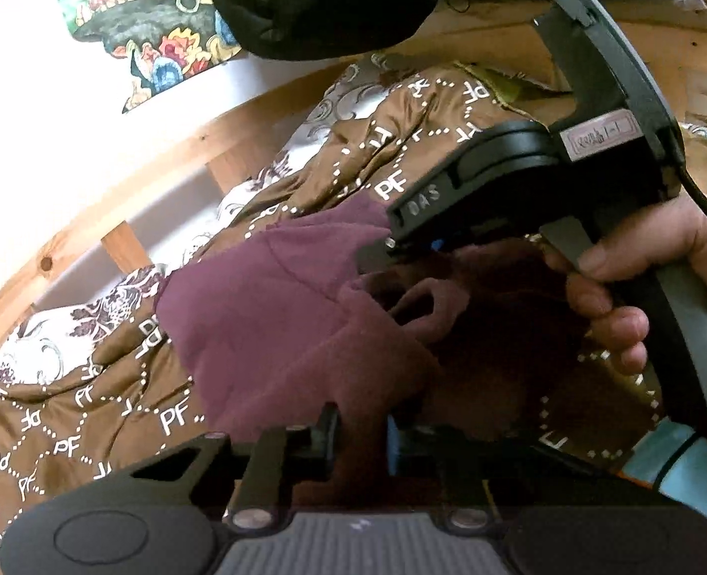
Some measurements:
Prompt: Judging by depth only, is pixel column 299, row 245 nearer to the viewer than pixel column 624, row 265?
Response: Nope.

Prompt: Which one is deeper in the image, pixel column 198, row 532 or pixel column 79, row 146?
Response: Pixel column 79, row 146.

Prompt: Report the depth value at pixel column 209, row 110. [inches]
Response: 21.0 inches.

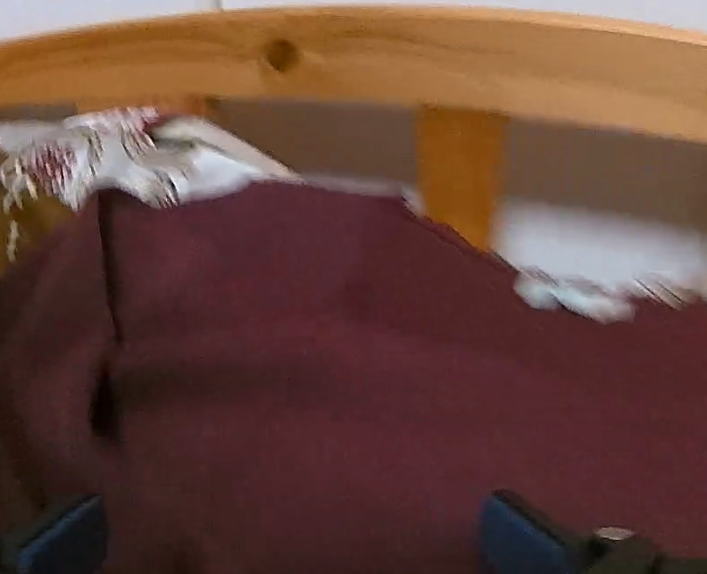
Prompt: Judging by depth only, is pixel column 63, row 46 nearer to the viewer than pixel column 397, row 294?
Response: Nope.

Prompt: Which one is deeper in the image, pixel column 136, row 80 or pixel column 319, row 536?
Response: Pixel column 136, row 80.

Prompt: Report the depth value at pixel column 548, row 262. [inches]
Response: 15.3 inches.

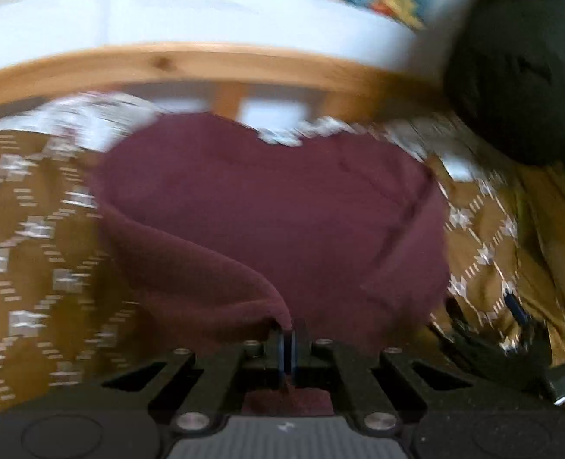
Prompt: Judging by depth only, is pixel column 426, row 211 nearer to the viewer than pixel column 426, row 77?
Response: Yep.

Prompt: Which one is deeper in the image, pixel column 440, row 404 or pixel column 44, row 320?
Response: Pixel column 44, row 320.

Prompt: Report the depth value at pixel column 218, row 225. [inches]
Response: 13.9 inches.

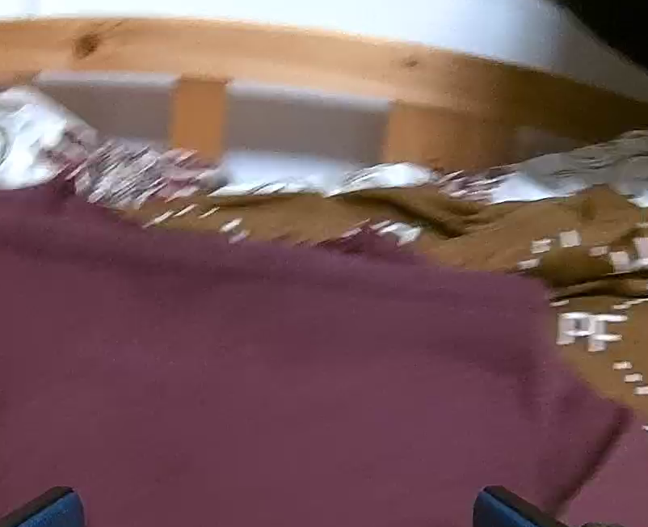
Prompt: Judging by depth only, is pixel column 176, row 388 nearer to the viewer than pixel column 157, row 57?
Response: Yep.

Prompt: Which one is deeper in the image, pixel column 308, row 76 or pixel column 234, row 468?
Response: Pixel column 308, row 76.

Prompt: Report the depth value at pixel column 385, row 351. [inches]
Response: 11.0 inches.

